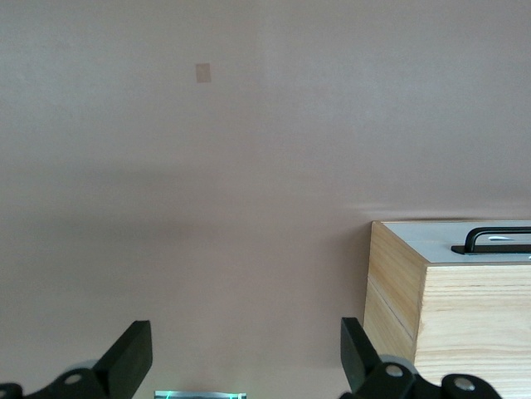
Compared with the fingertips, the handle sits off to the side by 288 mm right.
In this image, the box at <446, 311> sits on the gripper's right.
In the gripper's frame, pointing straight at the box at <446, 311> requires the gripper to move down.
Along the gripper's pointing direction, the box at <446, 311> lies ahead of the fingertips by 239 mm.
